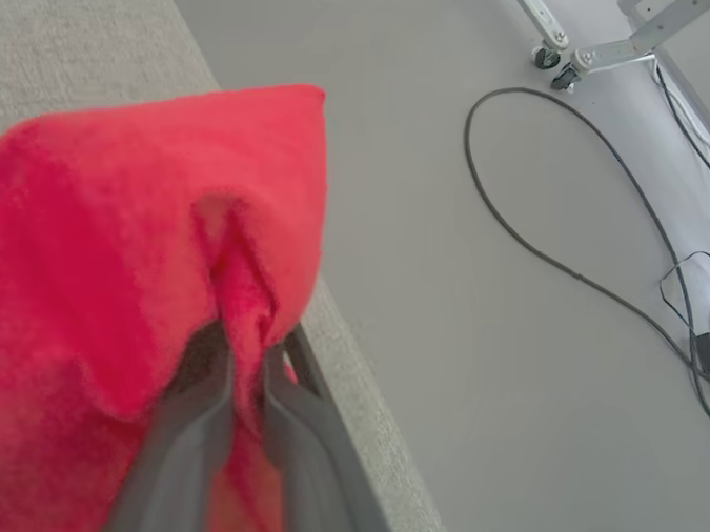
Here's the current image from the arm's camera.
In this image, the depth of the spot at pixel (x=27, y=35) is roughly 16.9 centimeters.
The actual distance between the spot at pixel (x=69, y=17) and the spot at pixel (x=58, y=18) is close to 0.5 centimeters.
The estimated depth of the spot at pixel (x=58, y=18) from the camera is 17.9 centimeters.
Straight-line distance, the spot at pixel (x=71, y=37) to the spot at pixel (x=72, y=46): 0.5 centimeters.
Seen from the camera, the spot at pixel (x=71, y=37) lies at a depth of 17.9 centimeters.
The depth at the spot at pixel (x=63, y=75) is 17.0 centimeters.
